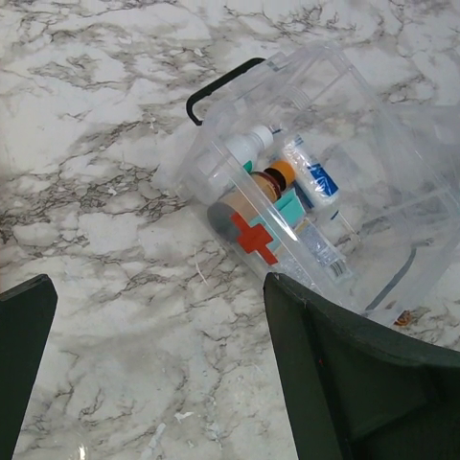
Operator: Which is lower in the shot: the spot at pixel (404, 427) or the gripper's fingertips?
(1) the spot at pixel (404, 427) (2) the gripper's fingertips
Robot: 1
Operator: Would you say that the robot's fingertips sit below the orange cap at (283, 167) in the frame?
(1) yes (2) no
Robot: 1
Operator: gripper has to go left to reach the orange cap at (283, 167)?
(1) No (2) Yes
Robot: 1
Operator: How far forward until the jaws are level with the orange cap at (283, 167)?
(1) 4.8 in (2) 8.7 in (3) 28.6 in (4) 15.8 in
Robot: 2
